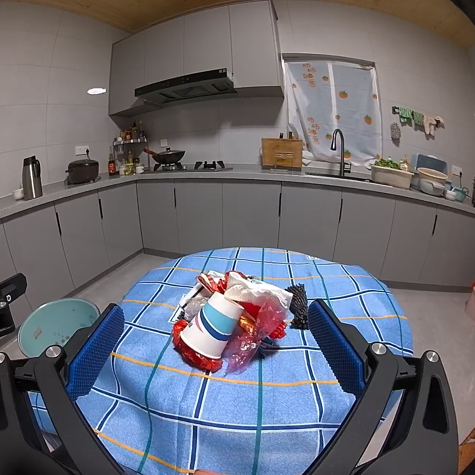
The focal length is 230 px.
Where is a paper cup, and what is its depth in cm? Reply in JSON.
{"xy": [209, 332], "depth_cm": 30.1}
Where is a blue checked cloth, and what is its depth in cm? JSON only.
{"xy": [162, 416], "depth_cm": 22.8}
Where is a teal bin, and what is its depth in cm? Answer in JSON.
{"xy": [52, 322], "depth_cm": 45.7}
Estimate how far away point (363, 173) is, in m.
1.630
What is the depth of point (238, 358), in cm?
30.0
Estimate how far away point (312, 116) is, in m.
1.729
